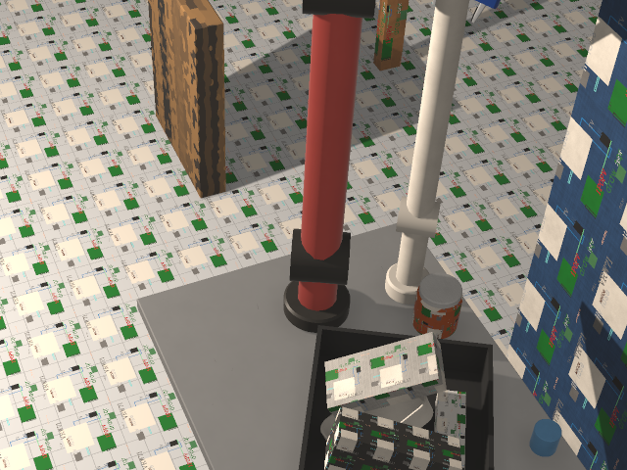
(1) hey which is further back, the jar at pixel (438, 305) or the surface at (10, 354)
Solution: The surface at (10, 354).
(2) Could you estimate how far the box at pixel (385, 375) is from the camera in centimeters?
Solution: 178 cm.
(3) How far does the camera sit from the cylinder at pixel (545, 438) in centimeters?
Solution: 180 cm.
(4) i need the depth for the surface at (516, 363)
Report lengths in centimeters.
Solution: 273 cm.
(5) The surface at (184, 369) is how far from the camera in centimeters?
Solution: 192 cm.
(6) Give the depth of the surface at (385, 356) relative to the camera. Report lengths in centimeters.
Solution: 180 cm.
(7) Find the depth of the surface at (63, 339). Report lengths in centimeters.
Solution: 288 cm.
